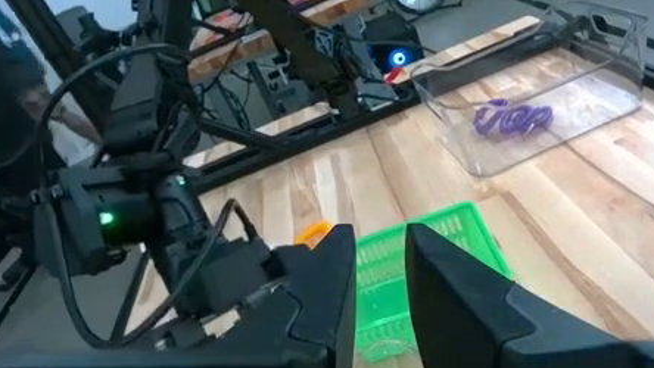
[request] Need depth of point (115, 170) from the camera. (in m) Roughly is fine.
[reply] ~0.39 meters
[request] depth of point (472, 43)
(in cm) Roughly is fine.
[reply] ~90 centimeters
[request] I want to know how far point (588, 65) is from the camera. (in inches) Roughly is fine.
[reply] ~27 inches
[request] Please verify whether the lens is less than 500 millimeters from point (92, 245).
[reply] Yes
